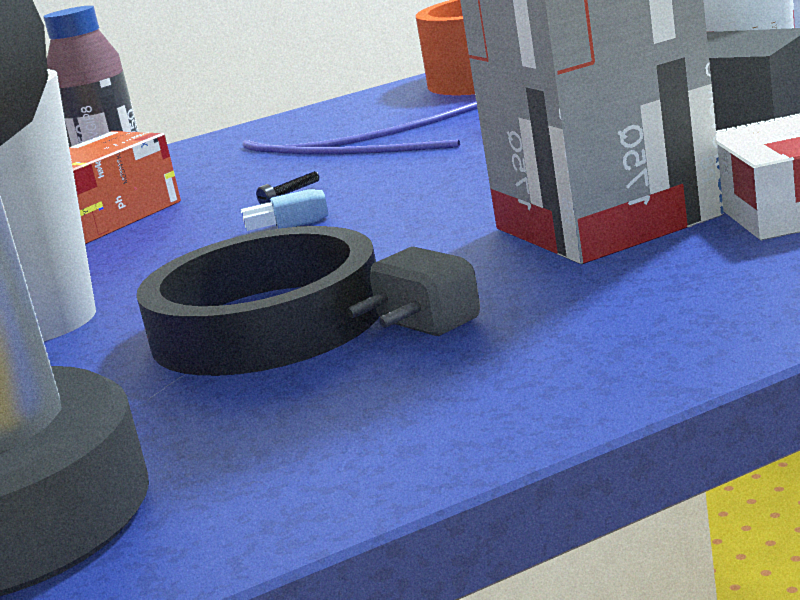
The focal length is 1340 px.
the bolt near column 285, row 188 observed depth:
694 mm.
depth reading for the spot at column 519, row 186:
561 mm.
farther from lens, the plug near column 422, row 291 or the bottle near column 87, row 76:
The bottle.
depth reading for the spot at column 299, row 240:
559 mm.
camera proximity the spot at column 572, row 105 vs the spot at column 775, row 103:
The spot at column 572, row 105.
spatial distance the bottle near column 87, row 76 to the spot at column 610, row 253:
380 mm.
